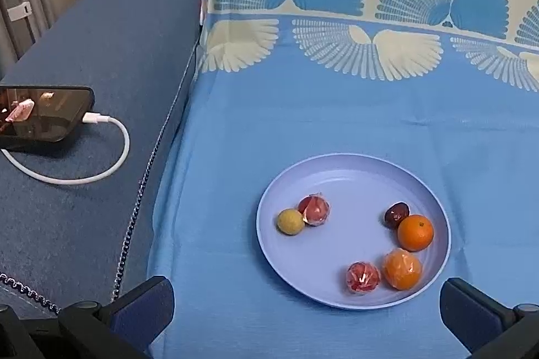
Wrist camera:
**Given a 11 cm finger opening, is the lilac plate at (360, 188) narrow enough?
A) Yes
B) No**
B

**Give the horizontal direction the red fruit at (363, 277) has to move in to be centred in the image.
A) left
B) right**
A

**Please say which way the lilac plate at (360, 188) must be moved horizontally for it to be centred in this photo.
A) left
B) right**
A

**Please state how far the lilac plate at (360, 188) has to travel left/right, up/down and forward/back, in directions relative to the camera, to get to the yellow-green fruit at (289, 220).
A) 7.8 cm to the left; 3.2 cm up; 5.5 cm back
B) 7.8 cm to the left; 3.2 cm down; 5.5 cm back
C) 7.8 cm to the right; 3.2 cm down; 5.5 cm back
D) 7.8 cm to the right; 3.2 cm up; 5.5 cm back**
B

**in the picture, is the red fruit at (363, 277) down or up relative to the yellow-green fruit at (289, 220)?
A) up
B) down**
B

